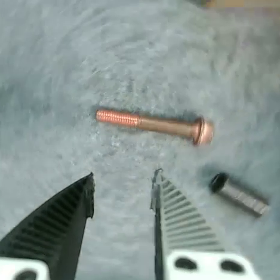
Would you mind estimating how wide the loose sleeve at column 239, row 193 is? (Unit: cm) -> 1.4 centimetres
